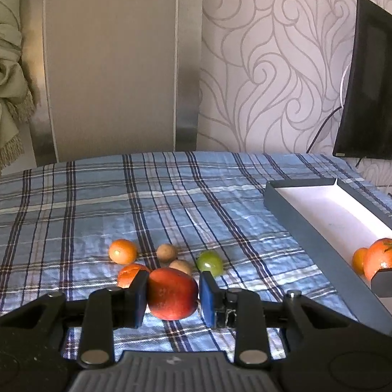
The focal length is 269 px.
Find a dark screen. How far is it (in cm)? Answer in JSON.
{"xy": [391, 108], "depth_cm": 65.7}
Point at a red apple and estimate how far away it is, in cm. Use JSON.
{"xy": [172, 293], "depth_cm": 13.5}
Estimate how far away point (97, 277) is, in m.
0.300
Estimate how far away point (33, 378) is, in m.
0.048
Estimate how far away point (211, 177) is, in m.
0.513
